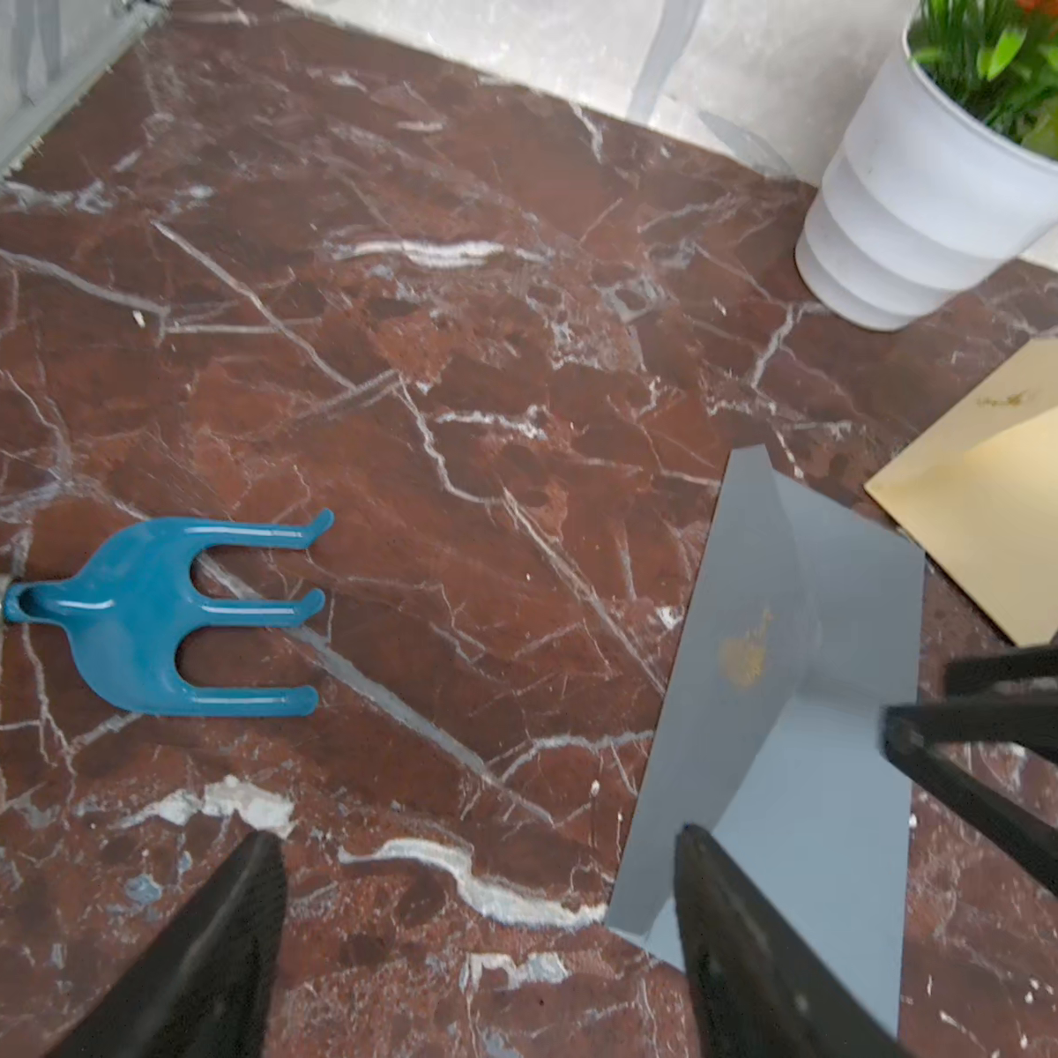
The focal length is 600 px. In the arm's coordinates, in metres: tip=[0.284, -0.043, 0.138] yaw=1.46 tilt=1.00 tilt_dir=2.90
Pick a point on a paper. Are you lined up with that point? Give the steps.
Paper: at (1027, 479)
Spot straight below the gripper: (402, 875)
Error right in the picture ≈ 0.355 m
Error up in the picture ≈ 0.192 m
Picture right, in the arm's axes = (cos(yaw), sin(yaw)) = (cos(1.46), sin(1.46)) = (0.111, 0.994)
Picture up, in the arm's axes = (-sin(yaw), cos(yaw)) = (-0.994, 0.111)
Move = error right × picture right + error up × picture up = 0.355 × (0.111, 0.994) + 0.192 × (-0.994, 0.111) = (-0.151, 0.374) m
New position = tip + move = (0.284, -0.043) + (-0.151, 0.374) = (0.133, 0.331) m
Length of the move = √((-0.151)² + 0.374²) = 0.403 m
Lined up (within 0.02 m)? 0.403 ≥ 0.02, so no
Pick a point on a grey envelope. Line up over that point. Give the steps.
Grey envelope: at (798, 648)
Spot straight below the gripper: (402, 875)
Error right in the picture ≈ 0.175 m
Error up in the picture ≈ 0.086 m
Picture right, in the arm's axes = (cos(yaw), sin(yaw)) = (cos(1.46), sin(1.46)) = (0.111, 0.994)
Picture up, in the arm's axes = (-sin(yaw), cos(yaw)) = (-0.994, 0.111)
Move = error right × picture right + error up × picture up = 0.175 × (0.111, 0.994) + 0.086 × (-0.994, 0.111) = (-0.066, 0.183) m
New position = tip + move = (0.284, -0.043) + (-0.066, 0.183) = (0.218, 0.140) m
Length of the move = √((-0.066)² + 0.183²) = 0.195 m
Lined up to begin with (within 0.02 m)? 0.195 ≥ 0.02, so no
